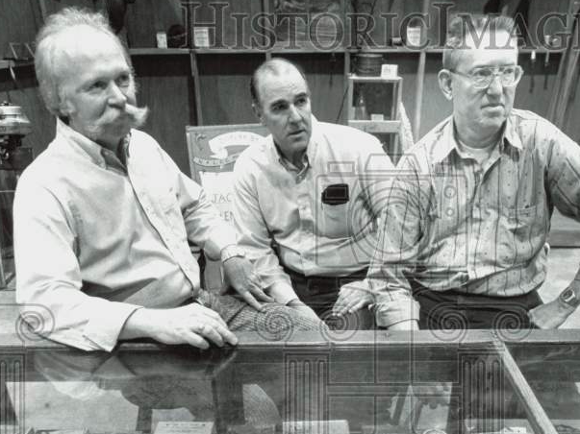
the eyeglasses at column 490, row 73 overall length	0.14 m
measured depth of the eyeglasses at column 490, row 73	1.93 m
